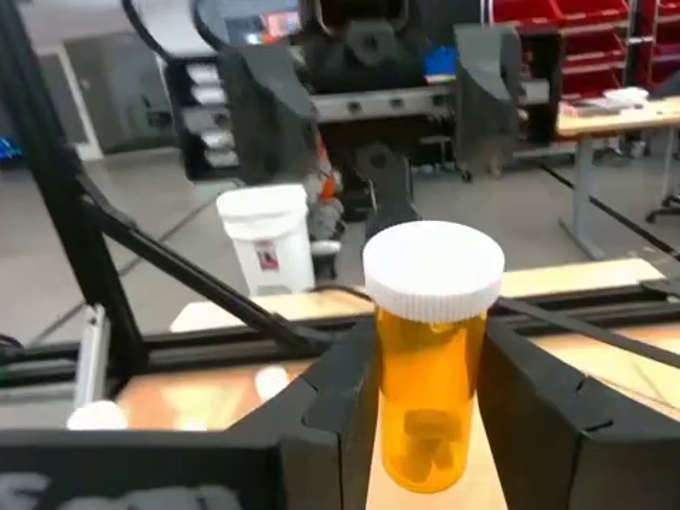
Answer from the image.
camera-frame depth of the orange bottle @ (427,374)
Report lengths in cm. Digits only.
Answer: 8.6
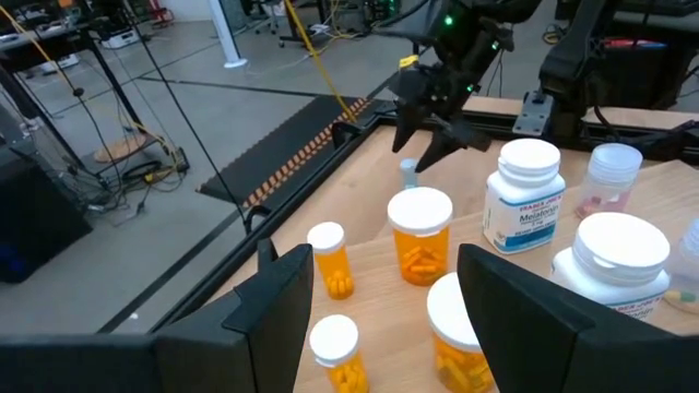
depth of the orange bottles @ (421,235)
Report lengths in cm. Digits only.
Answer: 23.9
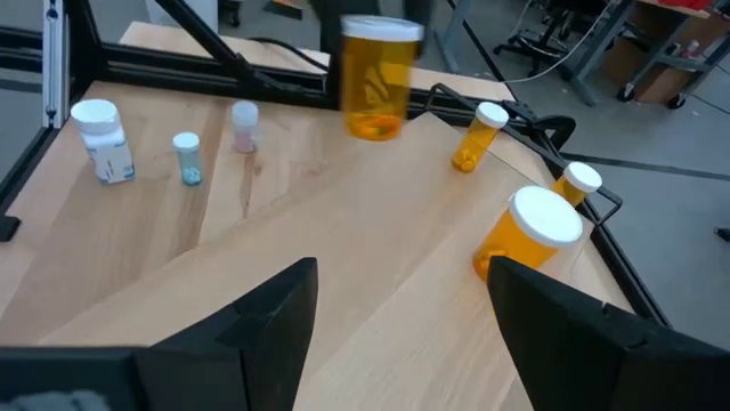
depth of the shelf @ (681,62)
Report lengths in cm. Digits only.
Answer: 286.9
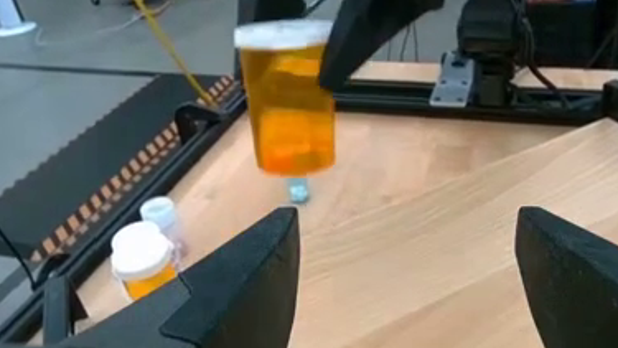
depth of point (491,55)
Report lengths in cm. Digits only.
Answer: 66.9
